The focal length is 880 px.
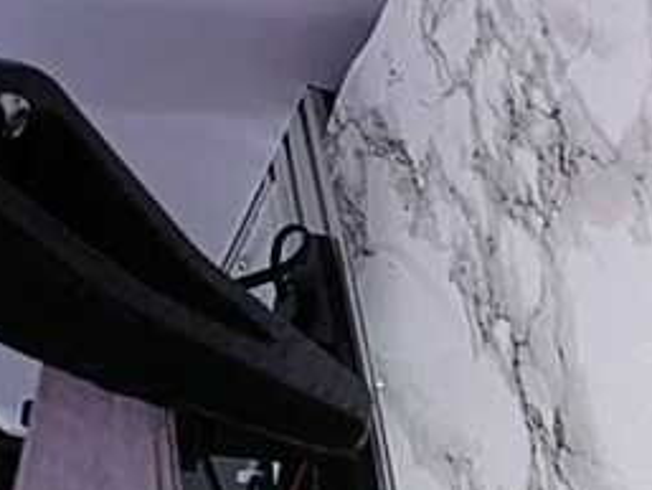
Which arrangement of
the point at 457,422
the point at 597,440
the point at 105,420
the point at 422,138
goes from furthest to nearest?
the point at 422,138
the point at 457,422
the point at 597,440
the point at 105,420

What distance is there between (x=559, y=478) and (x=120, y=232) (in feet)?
0.689

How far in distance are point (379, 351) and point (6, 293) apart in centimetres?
34.9

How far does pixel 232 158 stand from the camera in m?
0.621

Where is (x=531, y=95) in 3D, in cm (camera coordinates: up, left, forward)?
(5.7, -8.2, 33.8)

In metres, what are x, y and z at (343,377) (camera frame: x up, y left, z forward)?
(-0.016, -0.002, 0.107)

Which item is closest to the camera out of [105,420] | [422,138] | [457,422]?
[105,420]

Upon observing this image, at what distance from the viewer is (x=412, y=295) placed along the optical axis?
40.3cm

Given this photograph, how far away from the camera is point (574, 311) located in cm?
29.5

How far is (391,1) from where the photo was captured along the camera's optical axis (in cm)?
47.5

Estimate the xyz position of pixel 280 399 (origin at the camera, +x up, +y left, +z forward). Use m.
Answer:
(-0.017, 0.005, 0.095)

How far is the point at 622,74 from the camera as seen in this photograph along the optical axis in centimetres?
28.7

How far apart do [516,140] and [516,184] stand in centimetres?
1.8

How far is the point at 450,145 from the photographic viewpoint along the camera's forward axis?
1.289 ft

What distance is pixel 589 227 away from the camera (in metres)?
0.295

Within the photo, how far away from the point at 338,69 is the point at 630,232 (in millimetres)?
337

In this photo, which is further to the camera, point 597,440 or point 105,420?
point 597,440

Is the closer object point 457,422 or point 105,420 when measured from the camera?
point 105,420

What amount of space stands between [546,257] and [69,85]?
35.9cm

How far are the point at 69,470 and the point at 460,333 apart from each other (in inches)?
11.86

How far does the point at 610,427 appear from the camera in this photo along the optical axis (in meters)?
0.266

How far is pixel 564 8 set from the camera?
324 mm
